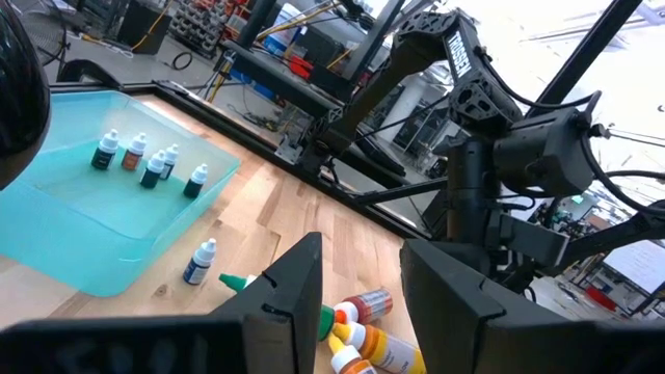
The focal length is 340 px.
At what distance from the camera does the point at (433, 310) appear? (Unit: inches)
Its depth is about 3 in.
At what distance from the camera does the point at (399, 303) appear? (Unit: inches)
Its depth is about 20 in.
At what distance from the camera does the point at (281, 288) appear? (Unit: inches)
Its depth is about 3 in.
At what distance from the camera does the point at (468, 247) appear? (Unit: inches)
Its depth is about 13 in.
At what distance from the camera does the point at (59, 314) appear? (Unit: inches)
Its depth is about 9 in.
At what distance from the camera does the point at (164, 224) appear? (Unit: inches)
Its depth is about 15 in.
